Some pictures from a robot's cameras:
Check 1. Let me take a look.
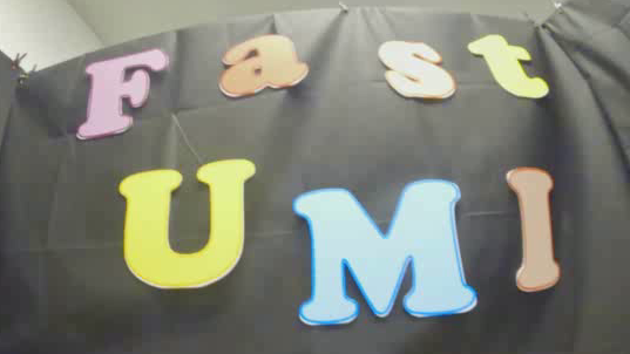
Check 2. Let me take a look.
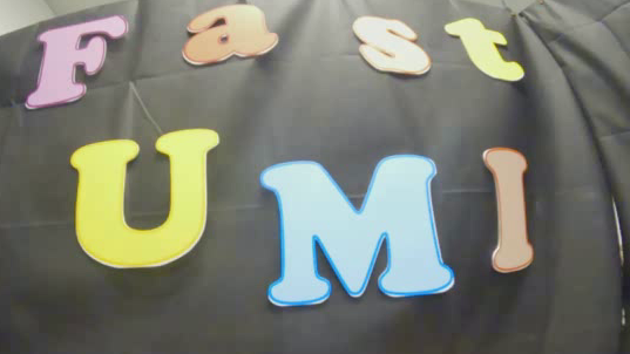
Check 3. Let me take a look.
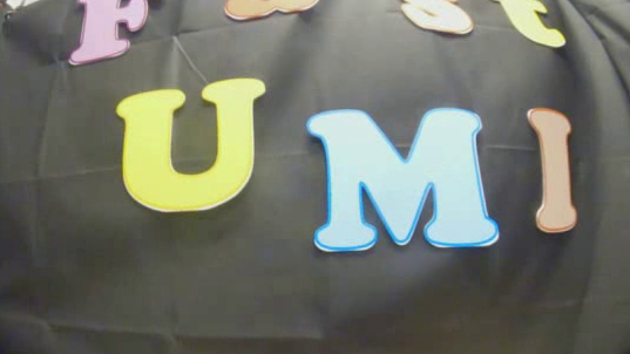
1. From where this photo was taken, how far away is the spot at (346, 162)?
It's about 32.4 inches away.
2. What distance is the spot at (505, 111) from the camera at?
The depth is 33.2 inches.
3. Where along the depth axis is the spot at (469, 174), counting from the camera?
31.1 inches.
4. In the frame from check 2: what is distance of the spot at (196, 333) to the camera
I'd estimate 27.0 inches.
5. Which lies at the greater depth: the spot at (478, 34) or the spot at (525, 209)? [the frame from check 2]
The spot at (478, 34) is more distant.
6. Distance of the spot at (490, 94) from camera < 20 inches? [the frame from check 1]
no
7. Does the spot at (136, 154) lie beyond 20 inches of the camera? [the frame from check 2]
yes
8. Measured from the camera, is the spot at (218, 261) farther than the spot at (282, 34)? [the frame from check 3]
no
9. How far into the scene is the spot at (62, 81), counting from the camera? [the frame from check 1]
That's 47.9 inches.
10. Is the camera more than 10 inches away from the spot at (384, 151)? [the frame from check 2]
yes
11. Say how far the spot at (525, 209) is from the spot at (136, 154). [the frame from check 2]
roughly 39.0 inches
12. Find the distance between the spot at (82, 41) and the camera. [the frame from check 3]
The depth is 38.3 inches.
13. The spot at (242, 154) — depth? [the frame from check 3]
Roughly 33.4 inches from the viewpoint.
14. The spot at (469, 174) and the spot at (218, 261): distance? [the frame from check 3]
Close to 23.6 inches.
